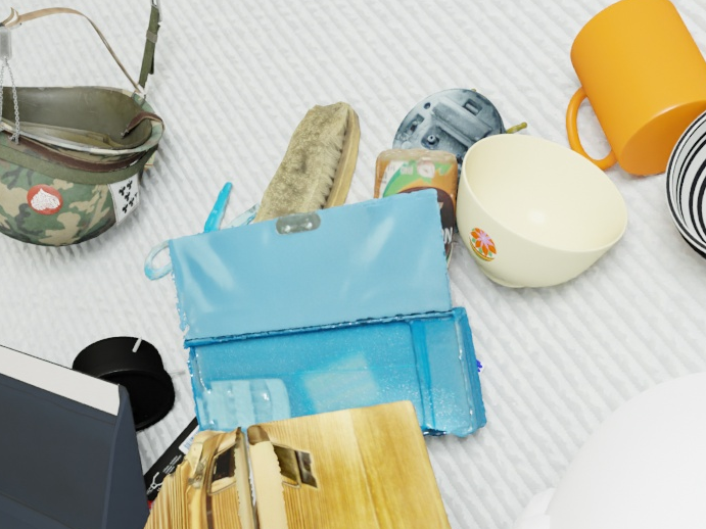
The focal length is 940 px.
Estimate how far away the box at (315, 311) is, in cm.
68.8
